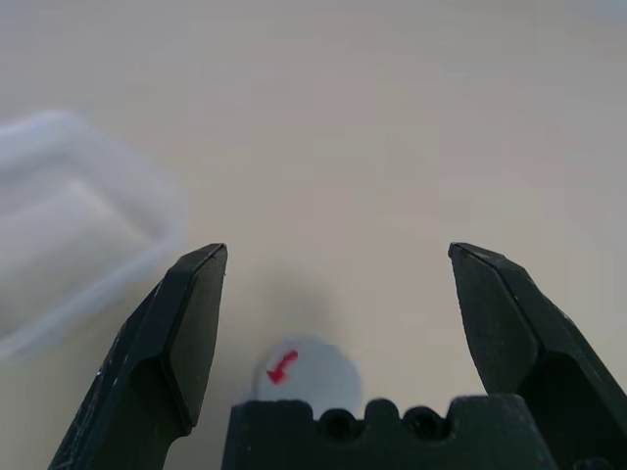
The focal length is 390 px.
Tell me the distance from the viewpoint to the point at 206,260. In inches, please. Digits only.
4.2
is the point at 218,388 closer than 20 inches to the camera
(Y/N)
Y
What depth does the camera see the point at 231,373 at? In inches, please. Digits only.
7.4
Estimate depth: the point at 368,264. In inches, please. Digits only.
9.6
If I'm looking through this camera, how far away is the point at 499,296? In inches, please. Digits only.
3.7
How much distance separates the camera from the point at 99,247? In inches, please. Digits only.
8.7
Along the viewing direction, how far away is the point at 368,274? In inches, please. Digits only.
9.4
